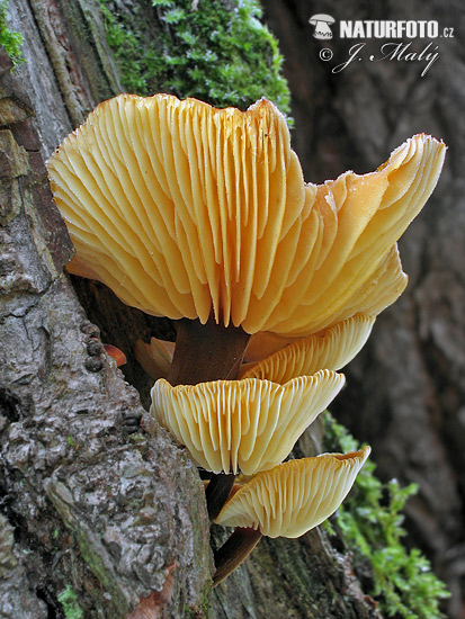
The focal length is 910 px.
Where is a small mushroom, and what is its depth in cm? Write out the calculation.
Location: (243, 418)
Edges: (164, 427), (340, 388)
Size in the image = sqrt((340 - 164)^2 + (427 - 388)^2) = 180 px
Real size ≈ 2.9 cm
Distance from the camera = focal length * real size / size in the image = 910 * 2.9 / 180 = 14.7 cm
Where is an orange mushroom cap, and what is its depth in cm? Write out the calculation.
Location: (227, 213)
Edges: (52, 186), (393, 240)
Size in the image = sqrt((393 - 52)^2 + (240 - 186)^2) = 345 px
Real size ≈ 5.5 cm
Distance from the camera = focal length * real size / size in the image = 910 * 5.5 / 345 = 14.5 cm
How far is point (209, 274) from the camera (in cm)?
14.8
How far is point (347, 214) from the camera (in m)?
0.147
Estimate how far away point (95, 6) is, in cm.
19.2
